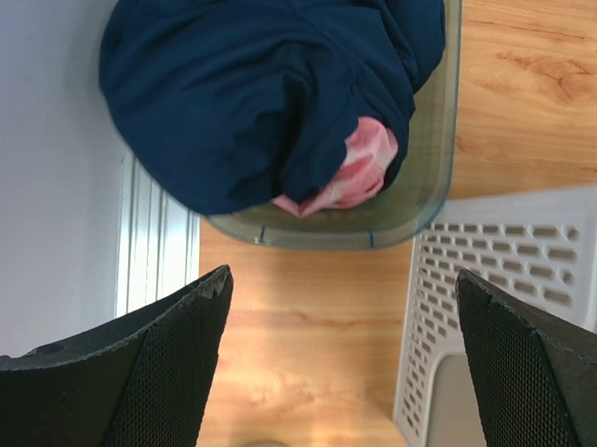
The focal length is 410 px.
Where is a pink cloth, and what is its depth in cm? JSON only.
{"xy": [362, 163], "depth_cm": 35.9}
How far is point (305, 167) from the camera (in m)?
0.347
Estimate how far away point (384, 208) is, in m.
0.415
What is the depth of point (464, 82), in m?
0.487
